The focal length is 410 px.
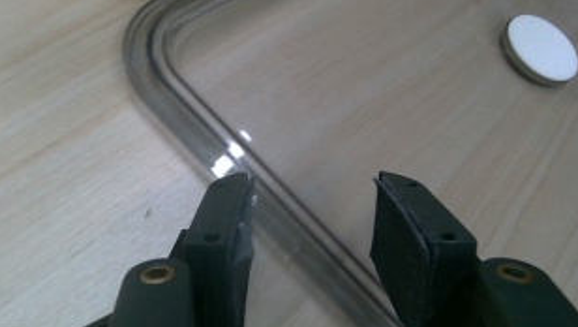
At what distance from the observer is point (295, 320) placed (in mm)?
106

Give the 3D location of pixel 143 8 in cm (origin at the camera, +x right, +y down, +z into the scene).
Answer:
(-4.8, -5.1, 13.6)

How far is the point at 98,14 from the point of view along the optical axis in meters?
0.13

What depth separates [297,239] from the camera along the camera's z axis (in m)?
0.12

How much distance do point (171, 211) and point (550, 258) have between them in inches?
5.02

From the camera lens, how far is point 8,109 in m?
0.11

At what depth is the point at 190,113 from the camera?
0.12m

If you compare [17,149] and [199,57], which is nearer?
[17,149]

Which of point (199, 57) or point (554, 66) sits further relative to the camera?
point (554, 66)

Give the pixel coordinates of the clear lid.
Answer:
(402, 143)

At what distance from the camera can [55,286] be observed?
93 mm

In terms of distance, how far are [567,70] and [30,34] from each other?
207 mm

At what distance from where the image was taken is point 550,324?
5.6 cm

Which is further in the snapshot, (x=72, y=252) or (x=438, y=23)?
(x=438, y=23)

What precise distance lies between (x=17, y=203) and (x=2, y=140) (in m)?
0.02

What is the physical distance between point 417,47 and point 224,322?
139mm

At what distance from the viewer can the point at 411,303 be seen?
77 mm

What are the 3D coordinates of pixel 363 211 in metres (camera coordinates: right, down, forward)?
(0.023, 0.015, 0.127)
